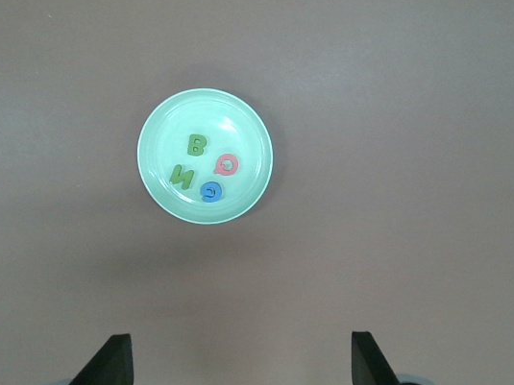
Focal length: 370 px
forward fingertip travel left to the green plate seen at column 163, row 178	0.412 metres
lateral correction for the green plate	Left
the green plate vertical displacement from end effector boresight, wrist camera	0.052 metres up
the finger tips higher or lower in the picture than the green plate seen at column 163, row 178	Lower
